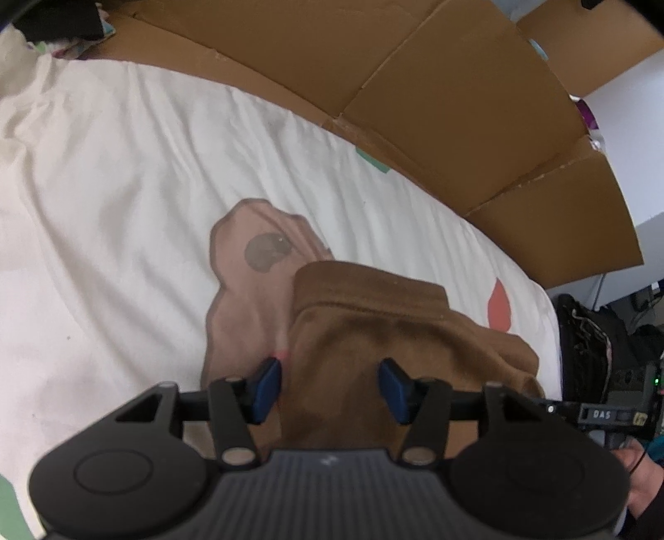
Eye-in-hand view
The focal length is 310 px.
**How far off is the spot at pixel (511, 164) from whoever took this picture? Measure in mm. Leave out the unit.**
284

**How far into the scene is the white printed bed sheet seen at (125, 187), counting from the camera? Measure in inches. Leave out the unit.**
5.4

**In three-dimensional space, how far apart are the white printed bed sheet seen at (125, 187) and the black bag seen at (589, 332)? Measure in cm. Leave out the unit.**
57.3

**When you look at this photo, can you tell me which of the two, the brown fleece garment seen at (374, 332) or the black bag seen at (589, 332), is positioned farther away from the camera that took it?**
black bag

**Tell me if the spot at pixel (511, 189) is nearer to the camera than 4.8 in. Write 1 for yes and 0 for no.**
0

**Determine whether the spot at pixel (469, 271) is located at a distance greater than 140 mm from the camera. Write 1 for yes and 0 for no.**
1

